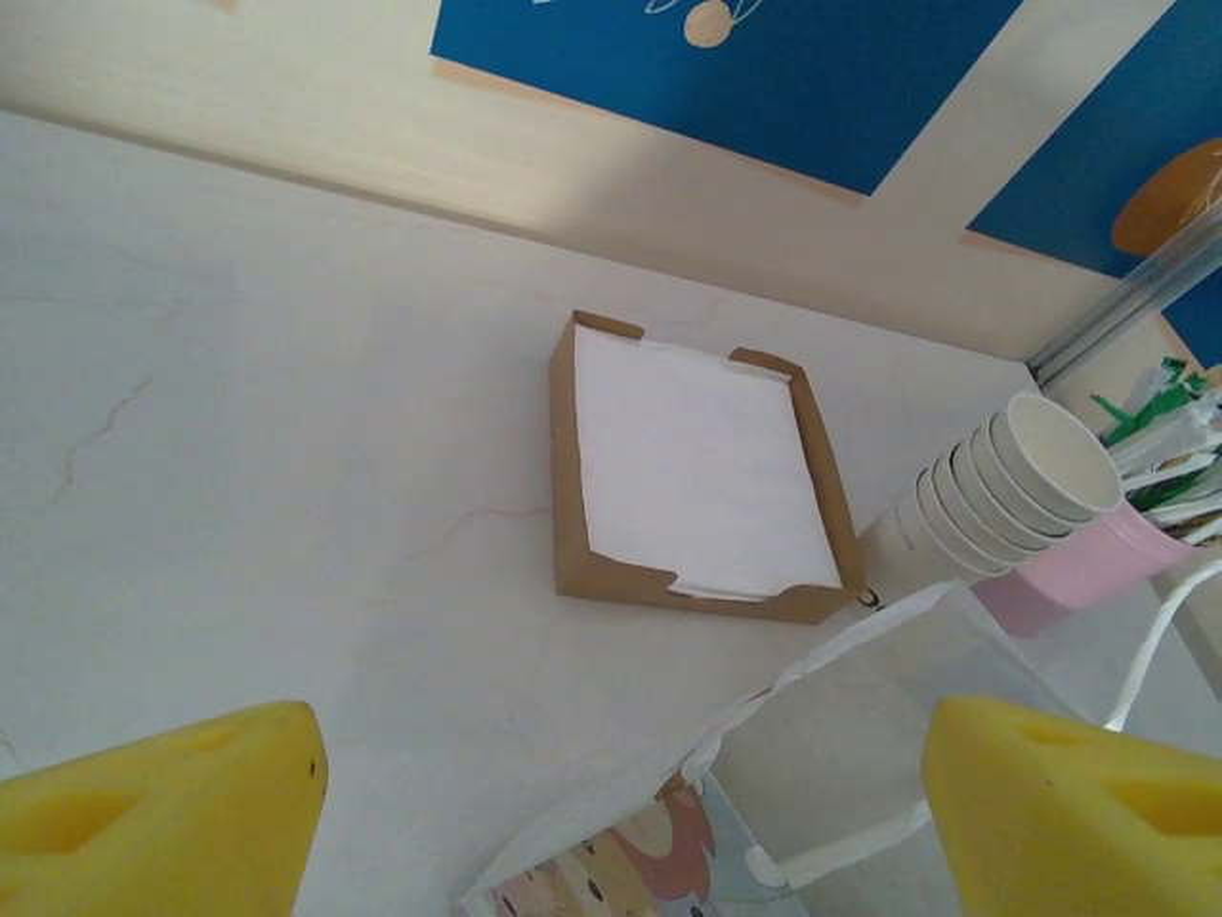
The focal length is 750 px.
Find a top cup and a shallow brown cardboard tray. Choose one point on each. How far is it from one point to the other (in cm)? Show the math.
Top cup: pixel (1054, 457), depth ≈ 45.0 cm
Shallow brown cardboard tray: pixel (587, 574), depth ≈ 45.6 cm
Offset across the image ≈ 29.1 cm
Depth offset = 45.6 − 45.0 = 0.6 cm
Distance = √(offset across the image² + depth offset²) = √(29.1² + 0.6²) = 29.1 cm
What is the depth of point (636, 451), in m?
0.52
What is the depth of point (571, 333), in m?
0.55
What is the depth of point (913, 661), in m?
0.22
